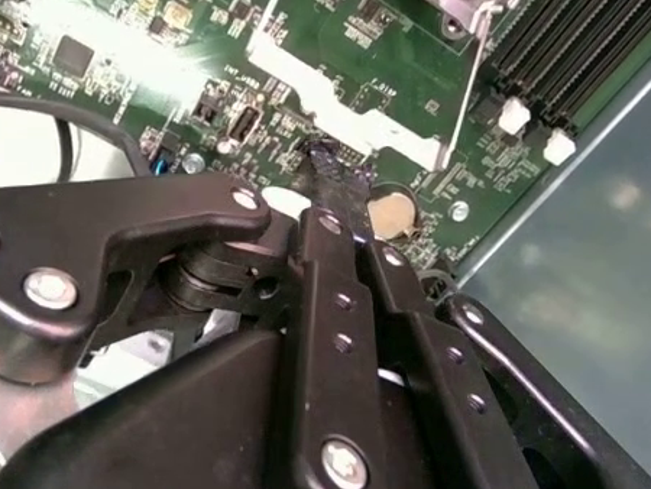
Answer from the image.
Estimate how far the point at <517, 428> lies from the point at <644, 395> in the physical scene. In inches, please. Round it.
5 inches

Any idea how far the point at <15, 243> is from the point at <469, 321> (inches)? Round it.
3 inches

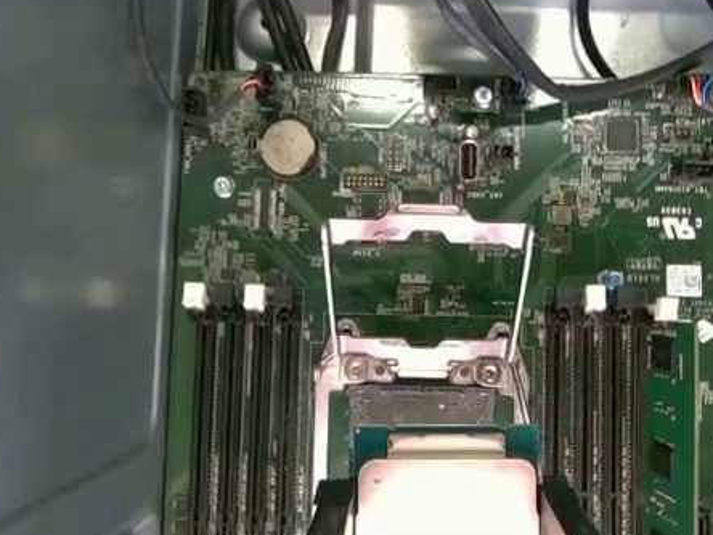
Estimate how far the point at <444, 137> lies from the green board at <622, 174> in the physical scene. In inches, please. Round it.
3 inches

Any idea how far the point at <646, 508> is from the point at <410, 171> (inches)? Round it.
6 inches

